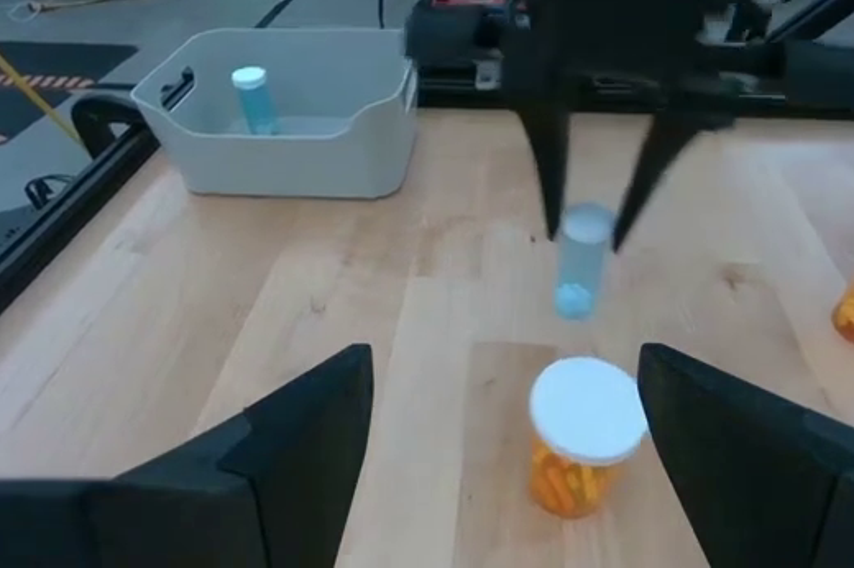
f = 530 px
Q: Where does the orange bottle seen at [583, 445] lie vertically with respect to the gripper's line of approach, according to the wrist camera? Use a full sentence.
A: In tool coordinates, the vertical delta from the gripper's pointing axis to the orange bottle seen at [583, 445] is 6.7 centimetres down.
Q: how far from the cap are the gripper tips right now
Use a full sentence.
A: The gap between the jaw tips and the cap is about 15.8 centimetres.
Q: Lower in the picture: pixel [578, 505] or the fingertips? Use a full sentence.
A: In the picture, pixel [578, 505] appears lower than the fingertips.
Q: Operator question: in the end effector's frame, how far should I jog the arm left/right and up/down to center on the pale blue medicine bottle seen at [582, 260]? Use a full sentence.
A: The sideways and vertical offset from the gripper's axis to the pale blue medicine bottle seen at [582, 260] is 4.8 centimetres to the right and 2.5 centimetres down.
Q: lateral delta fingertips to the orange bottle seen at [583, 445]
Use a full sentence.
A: Compared with the fingertips, the orange bottle seen at [583, 445] sits off to the side by 3.4 centimetres to the right.
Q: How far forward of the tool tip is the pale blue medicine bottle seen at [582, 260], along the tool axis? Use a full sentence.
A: The forward distance from the fingertips along the gripper's pointing direction to the pale blue medicine bottle seen at [582, 260] is 15.1 centimetres.
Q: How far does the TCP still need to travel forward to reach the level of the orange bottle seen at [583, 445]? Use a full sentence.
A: The orange bottle seen at [583, 445] lies ahead of the gripper tips, along the gripper axis, by 6.4 centimetres.
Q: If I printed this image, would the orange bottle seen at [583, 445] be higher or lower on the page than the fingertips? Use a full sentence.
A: In the image, the orange bottle seen at [583, 445] appears lower than the fingertips.
